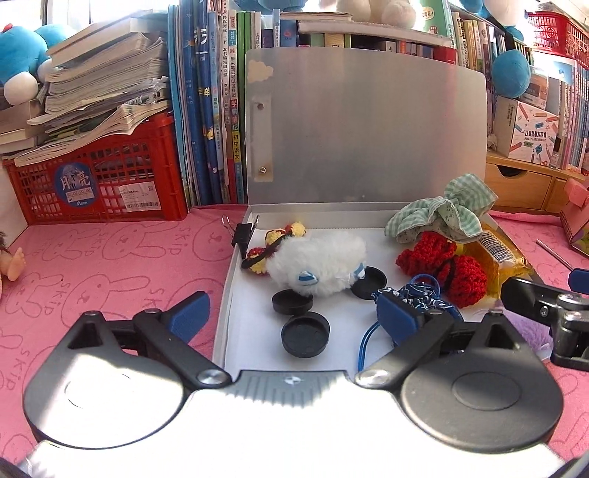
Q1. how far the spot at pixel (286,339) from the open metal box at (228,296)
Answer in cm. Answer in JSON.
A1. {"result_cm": 5.3}

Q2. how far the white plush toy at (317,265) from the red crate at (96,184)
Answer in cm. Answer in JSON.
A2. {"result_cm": 33.6}

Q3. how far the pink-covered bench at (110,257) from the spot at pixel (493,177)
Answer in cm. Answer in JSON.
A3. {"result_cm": 54.1}

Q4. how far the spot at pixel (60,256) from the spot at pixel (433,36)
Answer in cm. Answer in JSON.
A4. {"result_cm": 57.6}

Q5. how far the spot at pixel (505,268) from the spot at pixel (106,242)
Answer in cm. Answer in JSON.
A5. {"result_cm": 45.5}

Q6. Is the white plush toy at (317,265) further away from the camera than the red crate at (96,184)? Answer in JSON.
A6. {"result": false}

